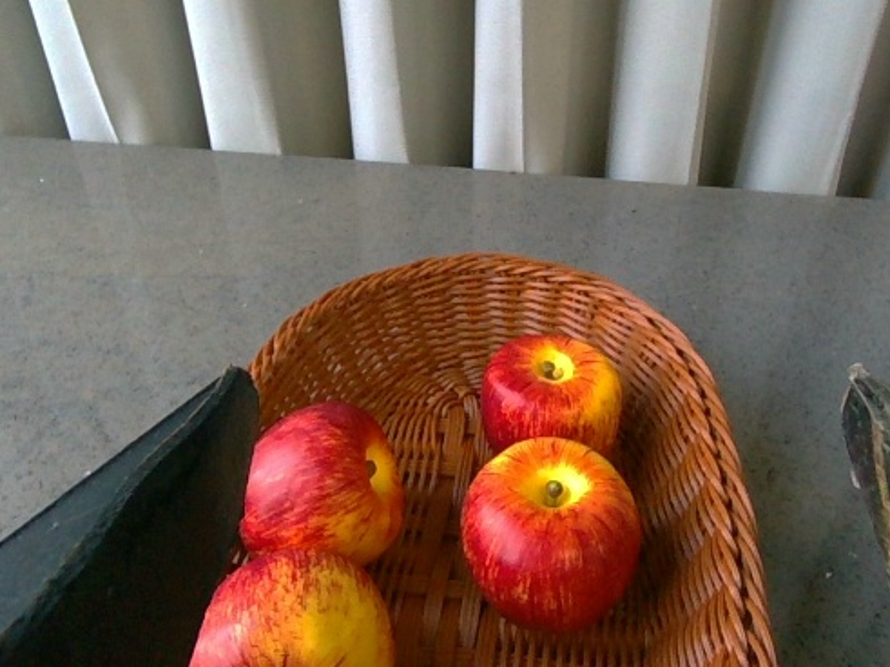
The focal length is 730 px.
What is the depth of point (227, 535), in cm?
9.1
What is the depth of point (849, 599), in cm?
33.0
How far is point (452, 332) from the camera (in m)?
0.445
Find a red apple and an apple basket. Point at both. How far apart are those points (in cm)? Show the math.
Red apple: pixel (548, 385), depth ≈ 33.3 cm
Apple basket: pixel (399, 341), depth ≈ 43.4 cm
Offset across the image ≈ 7.9 cm
Depth offset = 43.4 - 33.3 = 10.1 cm
Straight-line distance = √(offset across the image² + depth offset²) = √(7.9² + 10.1²) = 12.8 cm
